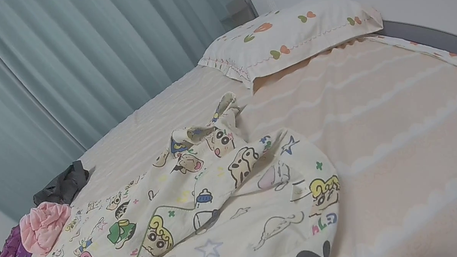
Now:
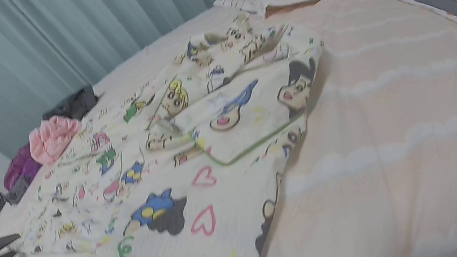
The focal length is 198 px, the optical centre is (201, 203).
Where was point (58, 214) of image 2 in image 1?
out of view
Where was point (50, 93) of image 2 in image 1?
[44, 152]
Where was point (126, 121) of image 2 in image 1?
[111, 242]
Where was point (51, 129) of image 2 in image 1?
[41, 217]
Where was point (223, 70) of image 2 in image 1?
[210, 196]
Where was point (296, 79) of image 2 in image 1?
out of view
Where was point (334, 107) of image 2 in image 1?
out of view
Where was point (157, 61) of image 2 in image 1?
[143, 140]
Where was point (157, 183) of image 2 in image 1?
out of view
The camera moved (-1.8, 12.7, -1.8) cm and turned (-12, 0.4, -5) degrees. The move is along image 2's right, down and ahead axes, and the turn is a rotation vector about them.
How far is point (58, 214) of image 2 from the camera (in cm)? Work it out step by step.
Match in image 1: out of view, so can't triangulate
Estimated depth ≈ 29.1 cm
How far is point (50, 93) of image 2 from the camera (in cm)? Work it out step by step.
Match in image 1: (44, 152)
Lens distortion: too large to triangulate
Estimated depth ≈ 141.8 cm
